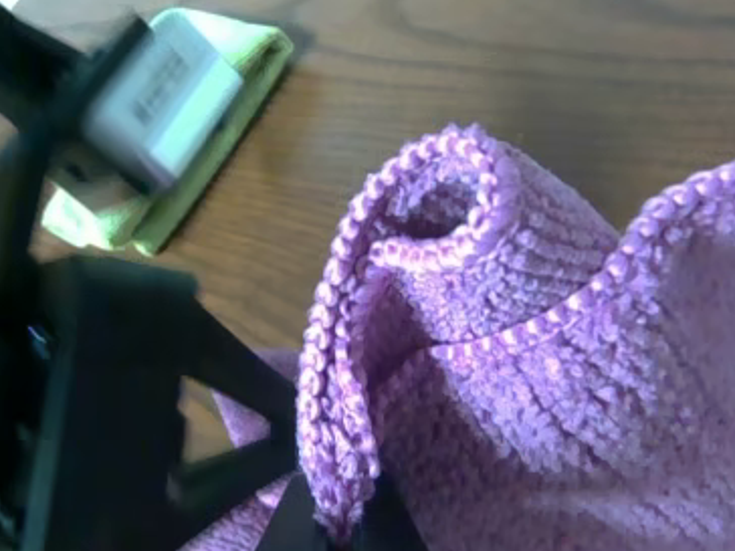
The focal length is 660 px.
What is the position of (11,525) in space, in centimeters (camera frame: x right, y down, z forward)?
(-5.9, 4.2, 10.4)

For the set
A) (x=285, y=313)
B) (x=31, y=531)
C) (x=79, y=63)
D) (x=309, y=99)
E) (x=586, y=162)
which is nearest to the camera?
(x=31, y=531)

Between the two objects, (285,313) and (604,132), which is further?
(285,313)

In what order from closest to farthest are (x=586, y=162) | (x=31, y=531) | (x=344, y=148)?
(x=31, y=531)
(x=586, y=162)
(x=344, y=148)

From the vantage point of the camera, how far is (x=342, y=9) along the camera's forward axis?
37.1cm

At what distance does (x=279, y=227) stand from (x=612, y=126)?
156 mm

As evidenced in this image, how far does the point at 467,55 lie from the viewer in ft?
0.98

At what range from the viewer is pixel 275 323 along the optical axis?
0.29 meters

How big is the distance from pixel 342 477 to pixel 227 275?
25.2 centimetres

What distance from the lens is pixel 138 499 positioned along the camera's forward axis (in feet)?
0.41

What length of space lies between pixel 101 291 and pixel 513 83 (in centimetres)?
21.8

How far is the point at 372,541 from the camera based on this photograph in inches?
2.87

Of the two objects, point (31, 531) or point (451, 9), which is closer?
point (31, 531)

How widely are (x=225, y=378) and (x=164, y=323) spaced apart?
46 millimetres

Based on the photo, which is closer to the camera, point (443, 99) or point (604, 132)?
point (604, 132)

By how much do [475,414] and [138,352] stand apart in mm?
59

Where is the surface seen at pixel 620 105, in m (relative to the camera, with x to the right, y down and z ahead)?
(0.093, -0.062, 0.247)

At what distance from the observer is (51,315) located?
111 millimetres

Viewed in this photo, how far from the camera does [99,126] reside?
134 mm

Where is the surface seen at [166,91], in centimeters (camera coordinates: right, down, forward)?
(-4.5, -4.2, 14.6)

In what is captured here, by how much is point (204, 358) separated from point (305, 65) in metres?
0.25

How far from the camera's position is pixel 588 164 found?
243mm

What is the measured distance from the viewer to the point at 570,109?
257 millimetres
